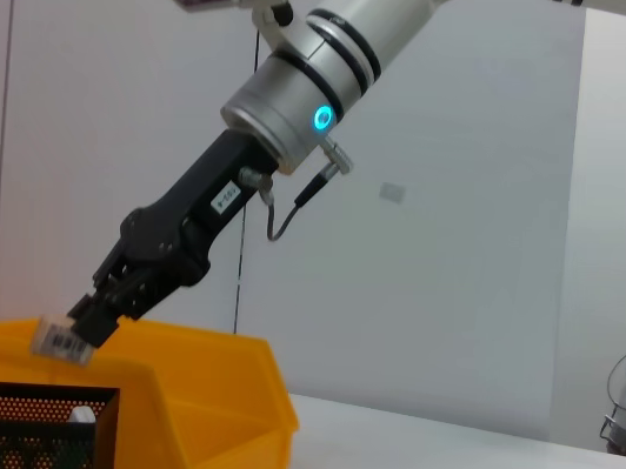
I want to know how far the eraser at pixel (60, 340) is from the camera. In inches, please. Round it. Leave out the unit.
17
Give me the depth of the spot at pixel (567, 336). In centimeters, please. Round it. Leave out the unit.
243
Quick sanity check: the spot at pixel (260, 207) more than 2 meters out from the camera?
Nope.
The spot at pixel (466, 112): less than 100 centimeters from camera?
Yep.
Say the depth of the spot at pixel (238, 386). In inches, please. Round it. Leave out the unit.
22
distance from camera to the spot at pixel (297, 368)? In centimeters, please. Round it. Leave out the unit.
92
